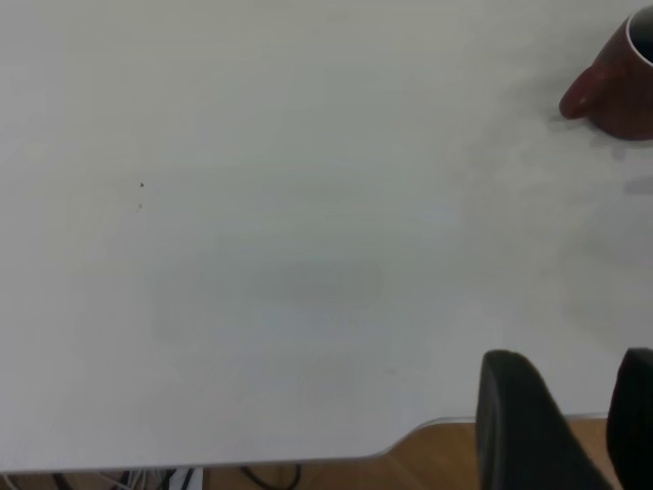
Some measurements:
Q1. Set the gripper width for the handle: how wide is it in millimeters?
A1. 25

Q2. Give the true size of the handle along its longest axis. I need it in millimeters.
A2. 56

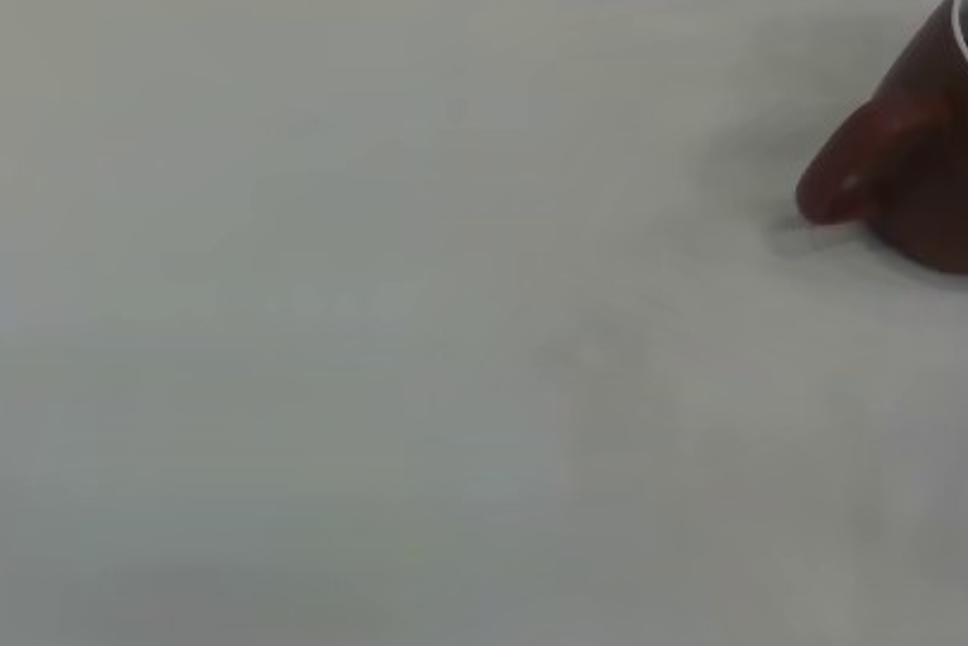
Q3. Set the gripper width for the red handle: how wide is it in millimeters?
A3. 27

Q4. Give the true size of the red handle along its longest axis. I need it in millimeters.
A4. 58

